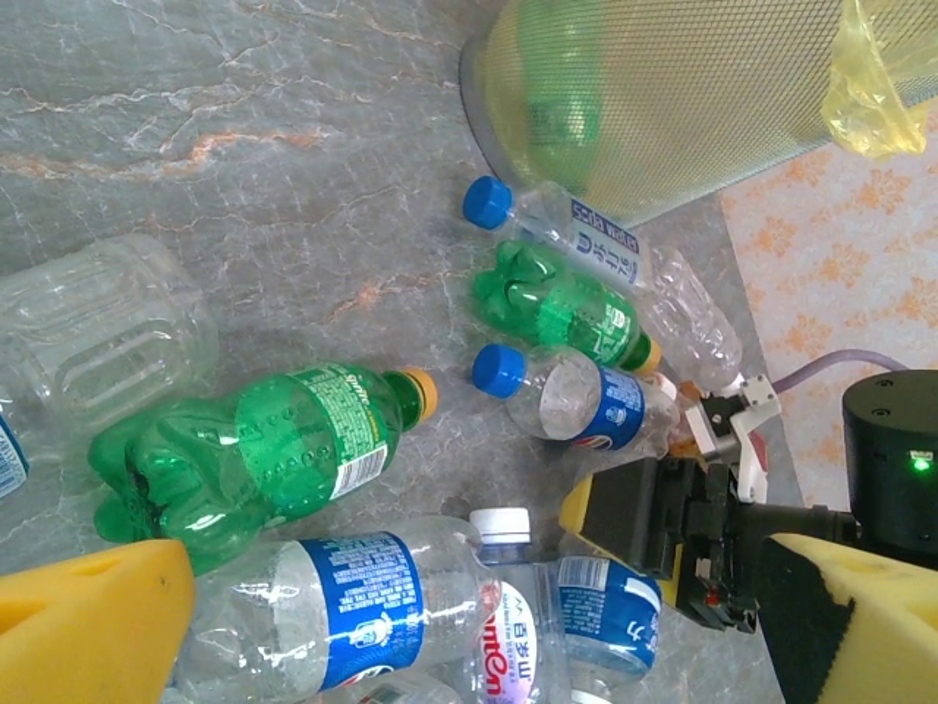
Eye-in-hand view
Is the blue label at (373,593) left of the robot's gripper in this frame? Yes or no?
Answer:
Yes
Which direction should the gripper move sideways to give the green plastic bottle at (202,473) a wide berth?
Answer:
Right
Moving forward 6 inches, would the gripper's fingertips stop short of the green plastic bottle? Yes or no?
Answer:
No
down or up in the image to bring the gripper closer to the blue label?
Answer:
Down
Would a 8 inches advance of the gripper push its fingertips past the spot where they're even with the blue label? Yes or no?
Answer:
Yes
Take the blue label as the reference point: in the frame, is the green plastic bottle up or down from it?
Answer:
Up
